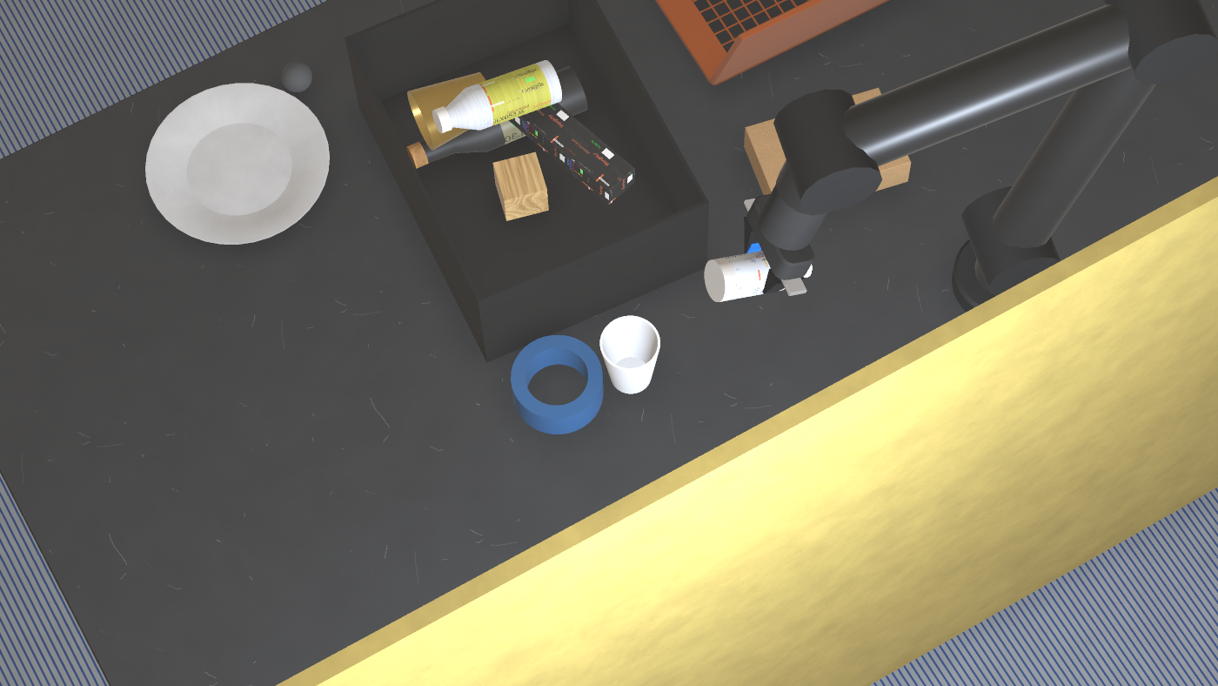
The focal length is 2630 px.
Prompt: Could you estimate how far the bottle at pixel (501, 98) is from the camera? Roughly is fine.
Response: About 320 cm from the camera.

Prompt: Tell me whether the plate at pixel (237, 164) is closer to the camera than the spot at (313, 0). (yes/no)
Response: Yes

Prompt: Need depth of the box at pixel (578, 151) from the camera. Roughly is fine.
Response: 323 cm.

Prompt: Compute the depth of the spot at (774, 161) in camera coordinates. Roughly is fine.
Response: 327 cm, roughly.

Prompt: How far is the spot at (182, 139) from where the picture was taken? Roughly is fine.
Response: It's roughly 335 cm from the lens.

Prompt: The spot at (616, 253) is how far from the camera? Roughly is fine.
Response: I'd estimate 312 cm.

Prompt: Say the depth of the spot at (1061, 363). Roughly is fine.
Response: About 296 cm from the camera.

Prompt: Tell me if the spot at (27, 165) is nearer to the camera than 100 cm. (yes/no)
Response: No

